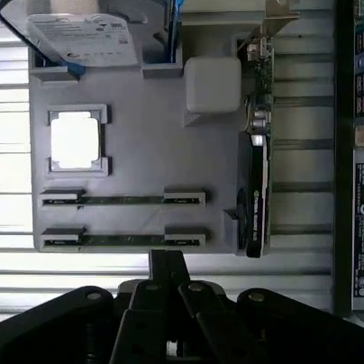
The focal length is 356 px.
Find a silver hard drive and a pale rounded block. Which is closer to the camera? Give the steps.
Silver hard drive: at (81, 34), depth ≈ 23.5 cm
Pale rounded block: at (213, 85), depth ≈ 18.3 cm
Depths: 18.3 < 23.5
Answer: pale rounded block
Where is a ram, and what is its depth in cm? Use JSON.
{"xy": [123, 240], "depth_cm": 32.6}
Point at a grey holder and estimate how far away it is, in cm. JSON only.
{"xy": [140, 166], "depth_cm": 32.6}
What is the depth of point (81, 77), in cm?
32.7
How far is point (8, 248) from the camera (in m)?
0.347
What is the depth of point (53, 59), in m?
0.291
